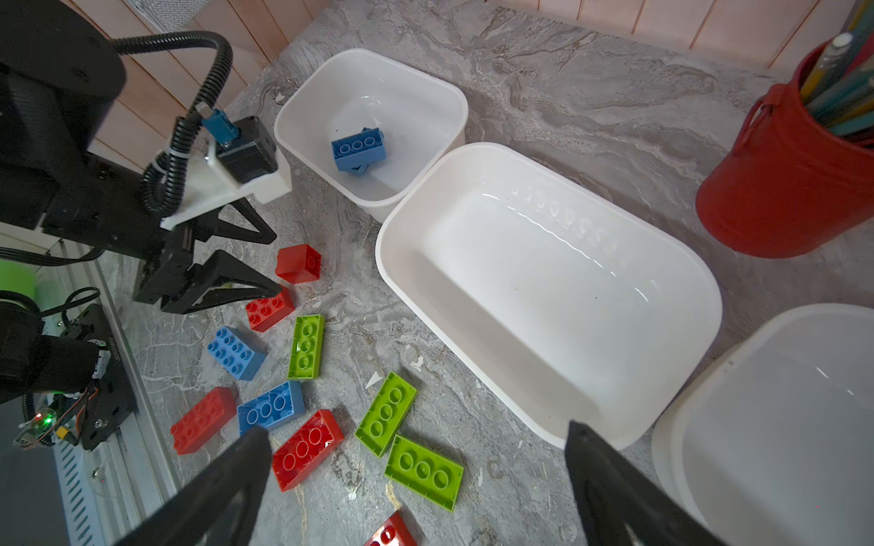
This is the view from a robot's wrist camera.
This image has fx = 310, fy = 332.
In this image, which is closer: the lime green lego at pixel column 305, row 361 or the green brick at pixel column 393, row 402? The green brick.
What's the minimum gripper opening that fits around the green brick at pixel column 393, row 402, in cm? 3.2 cm.
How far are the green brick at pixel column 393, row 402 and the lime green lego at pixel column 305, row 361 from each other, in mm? 114 mm.
